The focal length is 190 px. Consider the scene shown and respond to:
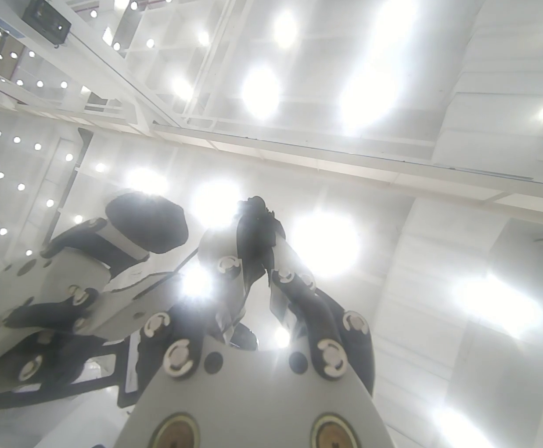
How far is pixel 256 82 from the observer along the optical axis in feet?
23.731

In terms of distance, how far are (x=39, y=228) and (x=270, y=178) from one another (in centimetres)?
1250.2

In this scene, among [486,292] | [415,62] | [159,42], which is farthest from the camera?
[159,42]

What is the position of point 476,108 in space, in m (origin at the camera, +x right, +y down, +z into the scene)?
(5.573, -3.161, 5.696)

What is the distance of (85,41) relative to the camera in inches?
197.60

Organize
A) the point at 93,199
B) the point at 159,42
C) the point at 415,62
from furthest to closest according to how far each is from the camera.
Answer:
the point at 93,199
the point at 159,42
the point at 415,62

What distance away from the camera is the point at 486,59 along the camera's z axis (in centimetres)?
587.9

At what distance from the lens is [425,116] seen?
6158 millimetres

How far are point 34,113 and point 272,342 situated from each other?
16.128m

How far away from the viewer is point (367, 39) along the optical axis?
21.478 ft

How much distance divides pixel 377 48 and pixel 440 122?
3.110 metres

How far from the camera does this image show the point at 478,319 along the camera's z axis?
5.055 metres

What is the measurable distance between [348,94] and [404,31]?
257.8 centimetres

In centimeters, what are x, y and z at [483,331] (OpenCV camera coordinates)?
(500.6, 254.8, 496.6)

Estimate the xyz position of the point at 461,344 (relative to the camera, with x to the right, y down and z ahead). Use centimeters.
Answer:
(457.0, 291.0, 504.0)

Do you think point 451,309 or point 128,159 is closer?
point 451,309

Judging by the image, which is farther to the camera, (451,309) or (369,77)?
(369,77)

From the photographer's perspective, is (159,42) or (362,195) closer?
(362,195)

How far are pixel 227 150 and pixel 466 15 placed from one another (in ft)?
27.861

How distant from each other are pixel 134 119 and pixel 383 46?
894.8cm

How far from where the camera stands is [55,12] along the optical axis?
4.266m

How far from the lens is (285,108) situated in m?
6.881

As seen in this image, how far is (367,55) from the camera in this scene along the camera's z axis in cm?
649.8
